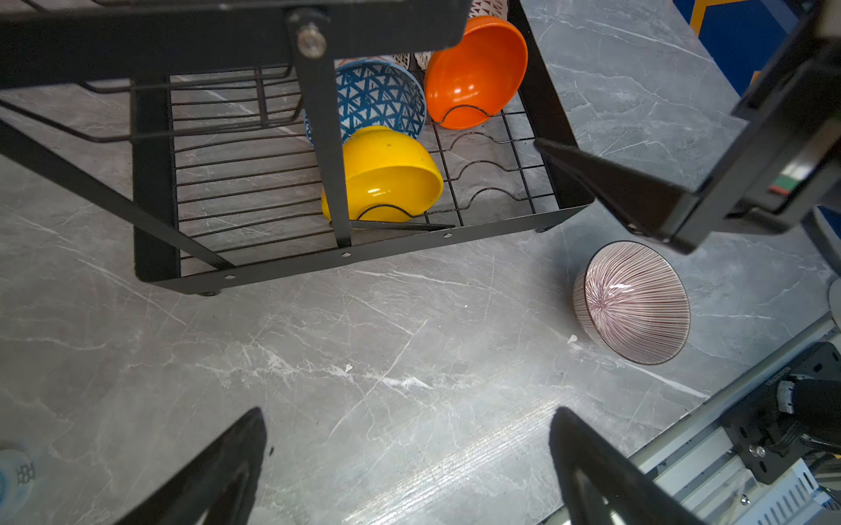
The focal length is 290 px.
**Question:** which one's farther from the fingertips, the dish rack at <232, 176> or the yellow bowl at <398, 162>?
(A) the dish rack
(B) the yellow bowl
**Answer:** (A) the dish rack

**Question:** When the orange bowl at <477, 71> is moved to the dish rack at <232, 176>, is the motion up or down in the image?
(A) down
(B) up
**Answer:** (A) down

**Question:** The orange bowl at <477, 71> is fixed in place; which horizontal direction should the dish rack at <232, 176> be shifted to reach it?
(A) left
(B) right
**Answer:** (B) right

**Question:** Which way — left or right — should the gripper slide to avoid the blue bowl at <378, 90>?
(A) right
(B) left
**Answer:** (A) right

**Question:** Does moving the yellow bowl at <398, 162> to where the orange bowl at <477, 71> is mean moving it farther from the camera or closer to the camera?
(A) closer
(B) farther
**Answer:** (B) farther

**Question:** To be placed on the dish rack at <232, 176>, does the blue bowl at <378, 90> have to go down or up in the frame?
(A) down
(B) up
**Answer:** (A) down

**Question:** Would the gripper fingertips overshoot the blue bowl at <378, 90> given a forward move of 30 cm?
(A) Yes
(B) No
**Answer:** (A) Yes

